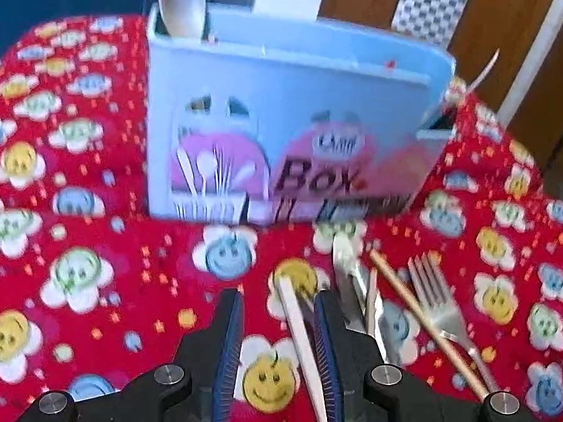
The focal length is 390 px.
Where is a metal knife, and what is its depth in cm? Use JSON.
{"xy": [350, 279], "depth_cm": 21.5}
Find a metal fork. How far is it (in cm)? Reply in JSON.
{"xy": [438, 298], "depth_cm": 21.8}
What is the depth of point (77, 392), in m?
0.14
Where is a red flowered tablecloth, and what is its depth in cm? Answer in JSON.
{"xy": [39, 273], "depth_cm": 17.8}
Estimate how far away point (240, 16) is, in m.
0.20
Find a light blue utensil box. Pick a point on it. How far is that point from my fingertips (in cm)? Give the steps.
Where the fingertips would meet: at (281, 301), depth: about 13.1 cm
Light blue utensil box: at (290, 122), depth: about 19.0 cm
Forward = object depth - fingertip depth = 19.0 - 13.1 = 5.9 cm
Right of the fingertips: about 0.5 cm
Down from the fingertips: about -7.3 cm
Straight-line distance = sqrt(forward^2 + right^2 + down^2) = sqrt(5.9^2 + 0.5^2 + (-7.3)^2) = 9.4 cm
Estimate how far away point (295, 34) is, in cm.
22.0
